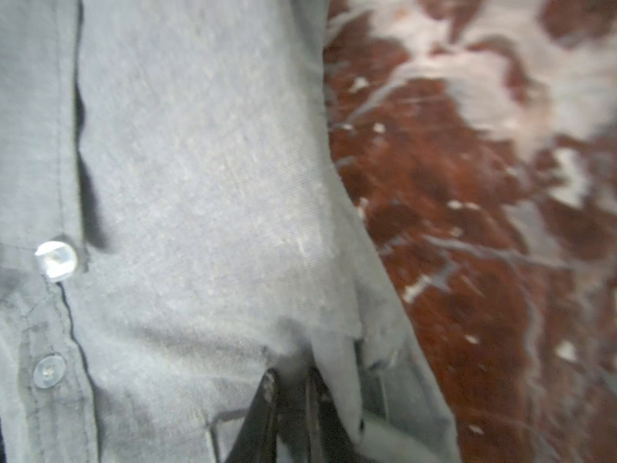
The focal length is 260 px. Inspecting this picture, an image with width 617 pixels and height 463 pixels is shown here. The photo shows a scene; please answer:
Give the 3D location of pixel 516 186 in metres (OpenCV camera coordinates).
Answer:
(0.059, -0.012, 0.079)

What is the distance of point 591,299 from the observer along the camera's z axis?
3.00 inches

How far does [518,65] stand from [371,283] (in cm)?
7.0

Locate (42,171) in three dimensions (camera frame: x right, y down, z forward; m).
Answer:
(-0.112, -0.024, 0.101)

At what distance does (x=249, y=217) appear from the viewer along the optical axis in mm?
85

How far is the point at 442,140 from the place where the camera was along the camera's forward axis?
3.29 inches

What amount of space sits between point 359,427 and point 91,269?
0.395ft

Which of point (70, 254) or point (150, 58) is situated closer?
point (150, 58)

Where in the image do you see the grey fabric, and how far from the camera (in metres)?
(209,201), 0.084 metres

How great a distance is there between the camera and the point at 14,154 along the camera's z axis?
101mm

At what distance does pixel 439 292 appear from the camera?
0.290ft

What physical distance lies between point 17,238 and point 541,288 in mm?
198

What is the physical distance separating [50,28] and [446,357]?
0.183 meters

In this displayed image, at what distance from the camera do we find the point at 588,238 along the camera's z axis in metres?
0.075

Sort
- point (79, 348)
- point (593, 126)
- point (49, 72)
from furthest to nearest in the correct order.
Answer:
point (79, 348), point (49, 72), point (593, 126)

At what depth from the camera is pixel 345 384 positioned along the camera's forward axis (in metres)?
0.081

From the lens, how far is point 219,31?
7.5 cm

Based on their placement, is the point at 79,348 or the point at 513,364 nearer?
the point at 513,364
